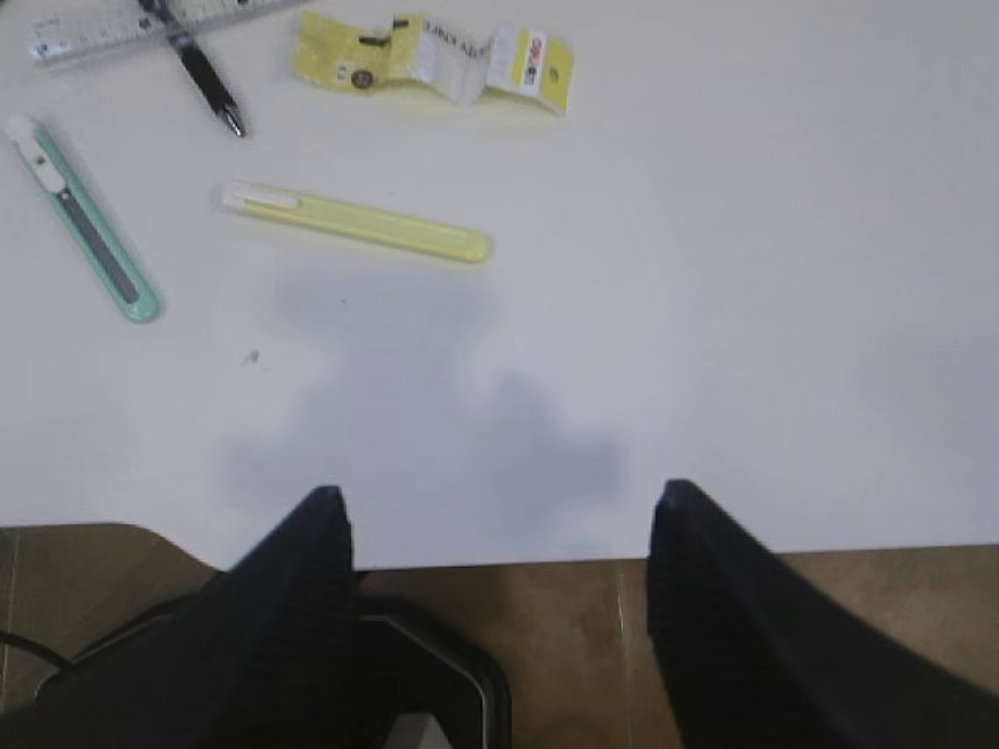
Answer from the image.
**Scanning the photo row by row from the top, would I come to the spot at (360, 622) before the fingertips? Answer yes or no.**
No.

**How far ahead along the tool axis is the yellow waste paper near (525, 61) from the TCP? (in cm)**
About 29.5 cm.

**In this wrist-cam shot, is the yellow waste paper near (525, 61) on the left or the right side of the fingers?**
Right.

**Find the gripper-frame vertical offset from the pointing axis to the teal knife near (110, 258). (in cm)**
Down 3.9 cm.

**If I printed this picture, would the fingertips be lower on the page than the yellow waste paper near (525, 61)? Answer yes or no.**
Yes.

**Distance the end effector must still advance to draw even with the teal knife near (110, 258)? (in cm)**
About 25.1 cm.

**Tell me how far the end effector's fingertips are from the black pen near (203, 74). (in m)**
About 0.343 m.

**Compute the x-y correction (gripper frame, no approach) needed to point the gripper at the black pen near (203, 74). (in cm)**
Left 13.9 cm, up 3.7 cm.

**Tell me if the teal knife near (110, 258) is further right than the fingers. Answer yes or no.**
No.

